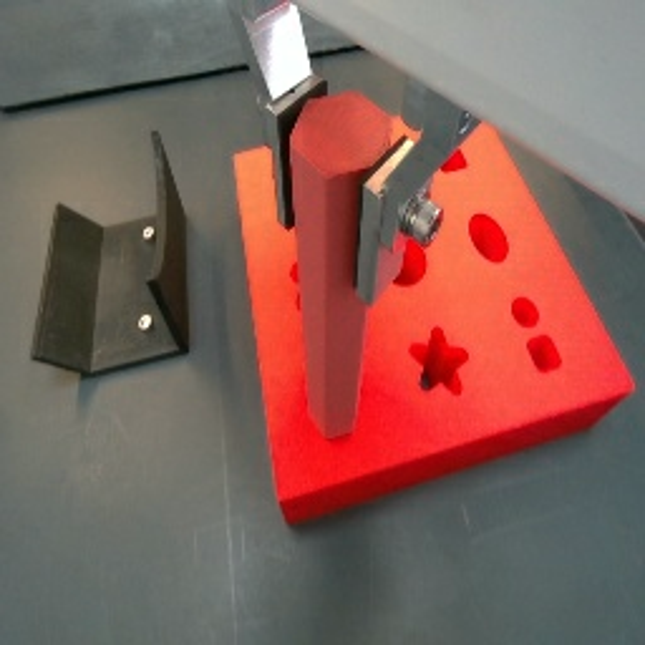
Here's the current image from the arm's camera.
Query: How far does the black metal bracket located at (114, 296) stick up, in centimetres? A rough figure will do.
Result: about 7 cm
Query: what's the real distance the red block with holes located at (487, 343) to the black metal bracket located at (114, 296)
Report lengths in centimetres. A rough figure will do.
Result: about 30 cm
